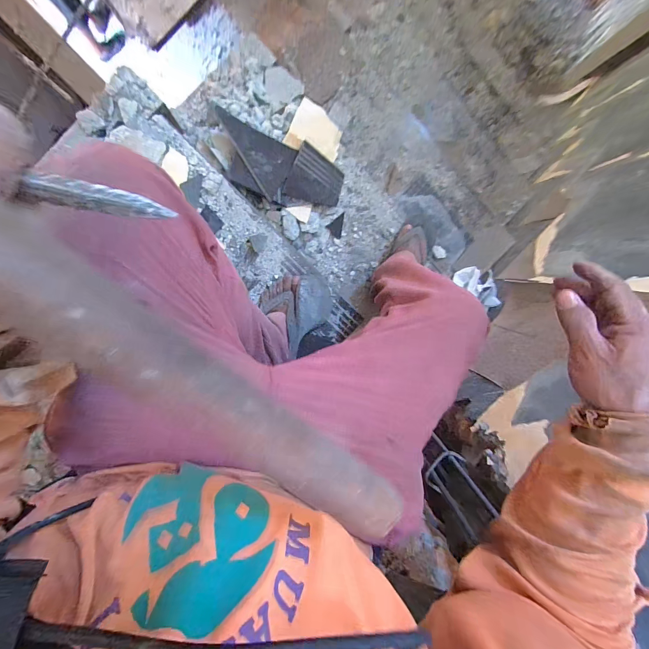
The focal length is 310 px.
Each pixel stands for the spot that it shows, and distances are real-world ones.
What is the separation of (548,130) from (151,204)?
1882 mm

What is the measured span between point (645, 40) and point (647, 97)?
549 mm

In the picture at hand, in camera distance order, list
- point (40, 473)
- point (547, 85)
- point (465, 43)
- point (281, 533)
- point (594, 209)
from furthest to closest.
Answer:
point (547, 85) → point (465, 43) → point (594, 209) → point (40, 473) → point (281, 533)

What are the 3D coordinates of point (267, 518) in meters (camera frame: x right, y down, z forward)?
(-0.046, 0.156, 0.250)

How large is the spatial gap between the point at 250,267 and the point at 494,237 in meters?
0.96

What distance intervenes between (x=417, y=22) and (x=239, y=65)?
1.04 meters

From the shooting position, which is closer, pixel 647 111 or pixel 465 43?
pixel 647 111

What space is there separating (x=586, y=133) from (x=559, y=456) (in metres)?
1.48

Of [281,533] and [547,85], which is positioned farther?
[547,85]

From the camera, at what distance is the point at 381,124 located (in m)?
0.95

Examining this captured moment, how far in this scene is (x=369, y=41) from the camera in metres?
1.03

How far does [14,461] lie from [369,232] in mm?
773

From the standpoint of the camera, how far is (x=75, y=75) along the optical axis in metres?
1.20

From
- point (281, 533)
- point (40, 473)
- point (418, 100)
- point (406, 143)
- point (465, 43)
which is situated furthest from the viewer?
point (465, 43)

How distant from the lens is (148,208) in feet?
0.53

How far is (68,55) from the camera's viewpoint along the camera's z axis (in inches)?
46.17

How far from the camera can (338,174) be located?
0.77m

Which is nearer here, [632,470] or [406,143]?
[632,470]

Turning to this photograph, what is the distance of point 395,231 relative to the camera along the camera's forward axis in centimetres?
82.5

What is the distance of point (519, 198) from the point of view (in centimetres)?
118.9

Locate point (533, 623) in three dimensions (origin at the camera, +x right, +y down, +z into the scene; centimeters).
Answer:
(16.7, 23.9, 24.8)

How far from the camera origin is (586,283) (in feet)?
0.97

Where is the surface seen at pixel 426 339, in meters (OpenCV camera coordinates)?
(0.115, 0.017, 0.352)
